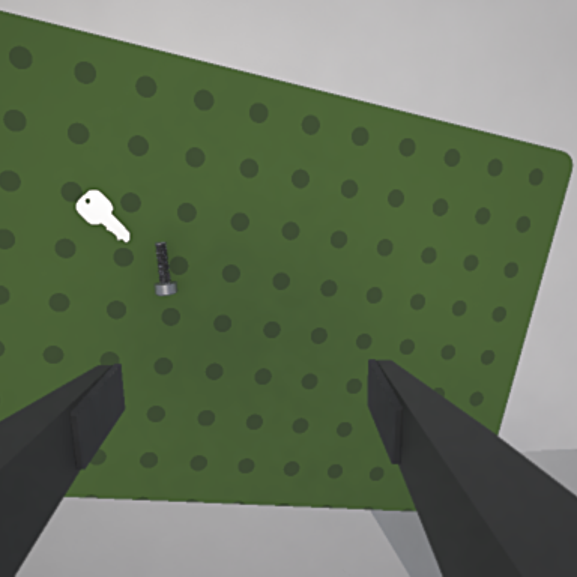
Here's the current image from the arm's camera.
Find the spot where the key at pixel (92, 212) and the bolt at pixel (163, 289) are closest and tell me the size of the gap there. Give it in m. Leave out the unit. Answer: 0.017
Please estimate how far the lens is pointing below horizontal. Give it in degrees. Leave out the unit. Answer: 73
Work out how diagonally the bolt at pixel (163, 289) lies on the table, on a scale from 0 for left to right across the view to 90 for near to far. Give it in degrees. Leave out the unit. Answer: 86
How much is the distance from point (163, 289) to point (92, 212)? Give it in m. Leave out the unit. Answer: 0.066
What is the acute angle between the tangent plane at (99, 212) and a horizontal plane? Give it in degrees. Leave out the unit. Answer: 1
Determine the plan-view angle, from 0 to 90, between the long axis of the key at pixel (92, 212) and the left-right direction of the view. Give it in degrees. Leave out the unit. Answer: 49
